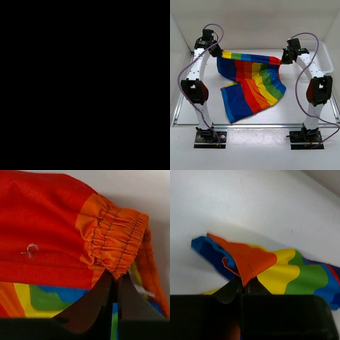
**Question:** what is distance of the gathered orange waistband @ x=115, y=237 to the camera
**Answer:** It's about 14.5 centimetres away.

**Question:** Find the distance between pixel x=69, y=221 and the camera.
**Answer:** Somewhere near 16.3 centimetres.

**Question:** What's the distance from my viewpoint to pixel x=119, y=275?
**Answer:** 13.0 centimetres from the camera.

